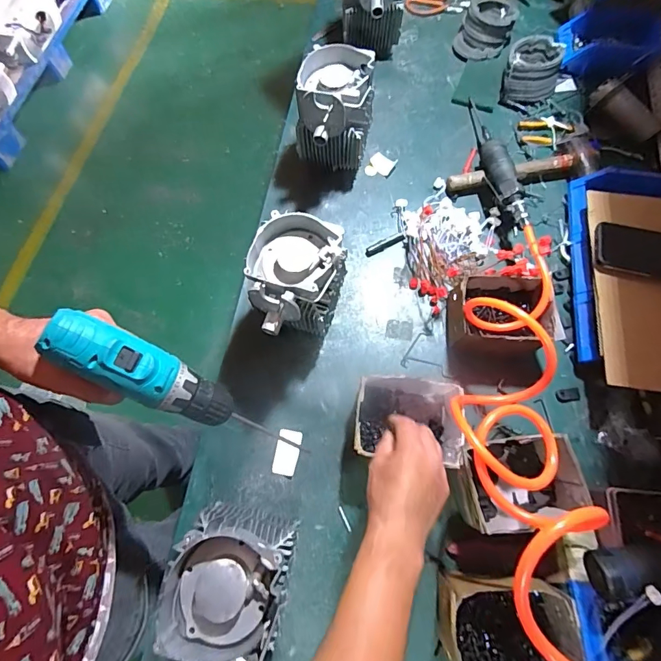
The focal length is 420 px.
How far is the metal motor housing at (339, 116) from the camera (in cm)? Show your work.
Edge pixels: (335, 43), (332, 172)
Actual size ≈ 23.7 cm
Apparent size = √((335 - 332)² + (172 - 43)²) = 129 px
Distance = focal length × actual size / apparent size = 420 × 23.7 / 129 = 77.2 cm
